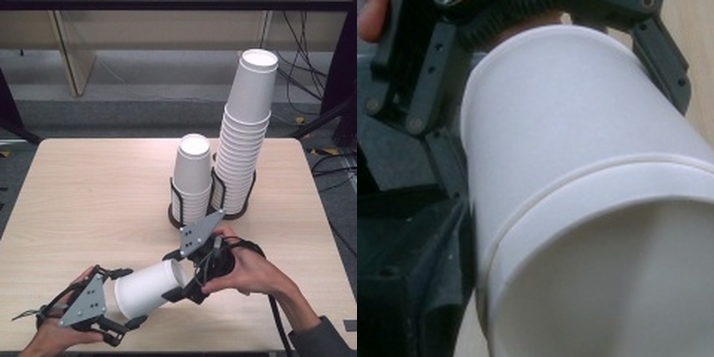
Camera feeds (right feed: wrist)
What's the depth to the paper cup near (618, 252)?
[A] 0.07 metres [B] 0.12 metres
A
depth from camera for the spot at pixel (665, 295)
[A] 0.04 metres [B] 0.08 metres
B
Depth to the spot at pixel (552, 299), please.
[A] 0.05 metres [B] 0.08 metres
B
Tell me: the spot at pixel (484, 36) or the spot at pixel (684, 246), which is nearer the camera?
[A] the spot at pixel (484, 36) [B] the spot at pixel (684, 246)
B
